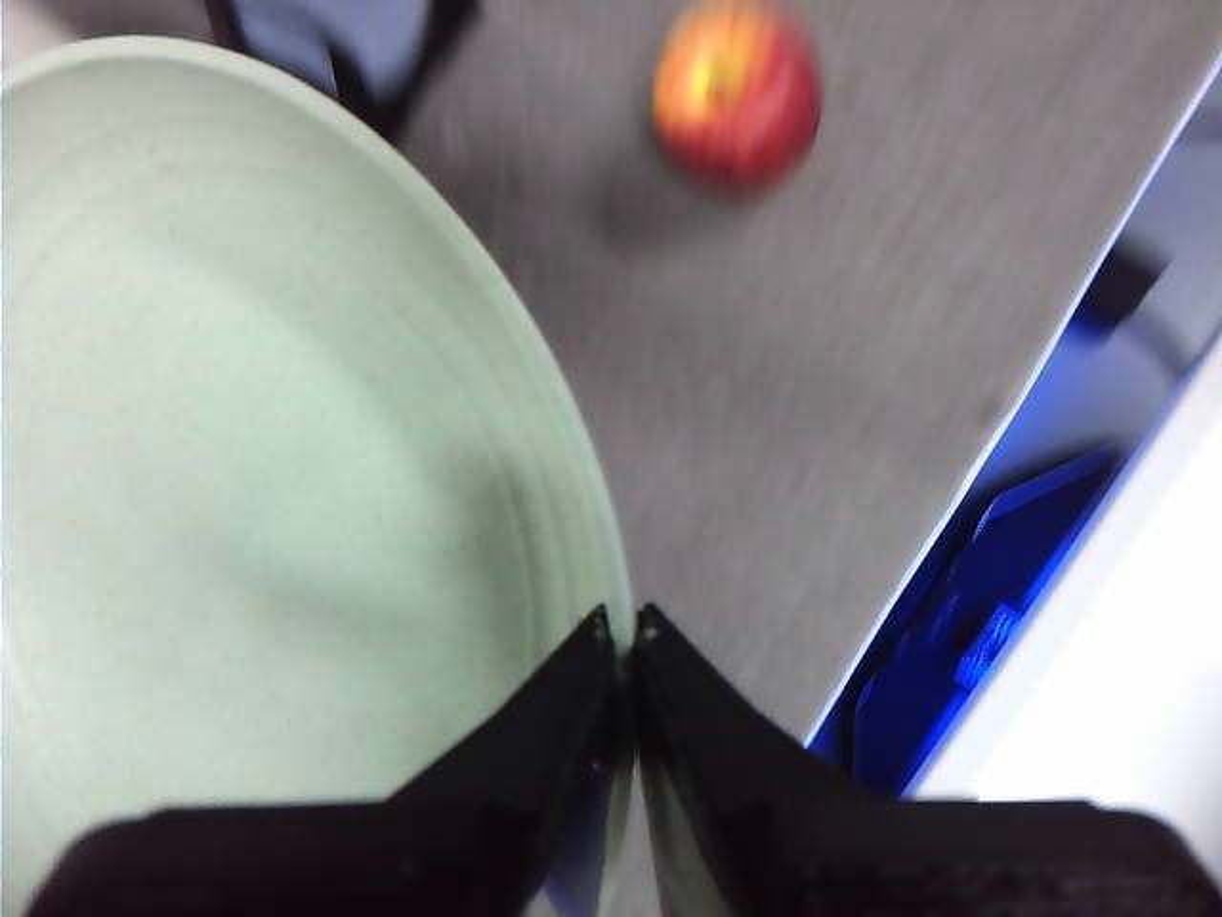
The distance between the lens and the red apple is three hundred fifty-six millimetres.
